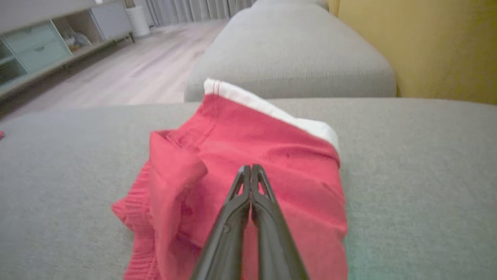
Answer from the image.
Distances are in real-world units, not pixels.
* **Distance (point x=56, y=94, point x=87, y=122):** 1.86 metres
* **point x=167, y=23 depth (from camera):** 3.25 metres
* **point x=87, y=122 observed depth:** 0.32 metres
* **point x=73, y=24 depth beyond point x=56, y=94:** 0.48 metres
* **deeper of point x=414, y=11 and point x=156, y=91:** Point x=156, y=91
